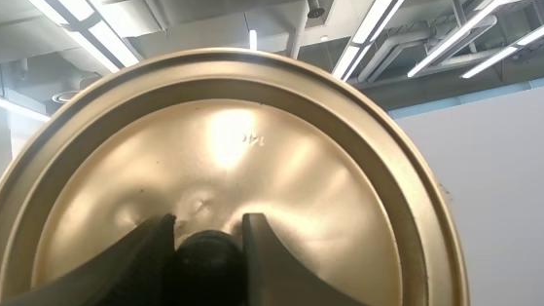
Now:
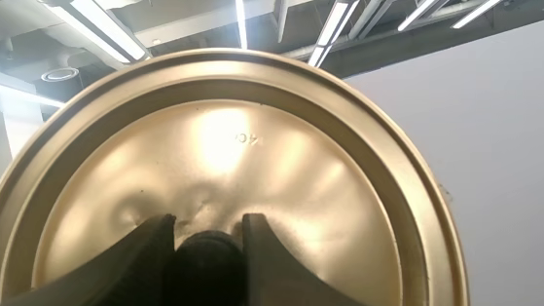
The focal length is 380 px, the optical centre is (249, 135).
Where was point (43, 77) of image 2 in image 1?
[54, 98]
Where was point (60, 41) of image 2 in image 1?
[75, 65]
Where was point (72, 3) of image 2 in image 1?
[90, 29]
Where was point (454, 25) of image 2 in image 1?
[464, 75]
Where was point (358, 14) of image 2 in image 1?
[369, 58]
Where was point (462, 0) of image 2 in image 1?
[472, 51]
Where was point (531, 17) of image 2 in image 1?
[539, 72]
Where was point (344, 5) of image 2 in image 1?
[356, 48]
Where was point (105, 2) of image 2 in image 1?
[122, 30]
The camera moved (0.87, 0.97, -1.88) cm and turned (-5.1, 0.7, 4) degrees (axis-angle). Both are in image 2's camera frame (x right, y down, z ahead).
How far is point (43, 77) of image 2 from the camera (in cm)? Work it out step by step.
In image 1: (54, 98)
Lens distortion: small
With the camera's turn undone = (54, 98) rotated by (5.1, -0.7, -4) degrees = (43, 77)
Disparity in x = 43 - 43 = 0 px, too small to triangulate
Depth ~ 368.6 cm
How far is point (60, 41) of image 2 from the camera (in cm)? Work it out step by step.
In image 1: (75, 65)
Lens distortion: small
With the camera's turn undone = (75, 65) rotated by (5.1, -0.7, -4) degrees = (60, 42)
Disparity in y = 42 - 41 = 1 px, too small to triangulate
Depth ~ 313.7 cm
